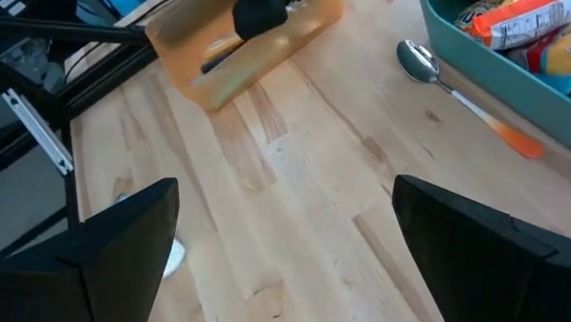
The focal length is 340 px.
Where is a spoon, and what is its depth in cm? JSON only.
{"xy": [418, 62], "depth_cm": 35.9}
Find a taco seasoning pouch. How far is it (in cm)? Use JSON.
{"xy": [534, 6], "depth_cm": 26.3}
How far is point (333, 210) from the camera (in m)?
0.343
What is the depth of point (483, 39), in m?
0.284
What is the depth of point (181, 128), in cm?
48.4
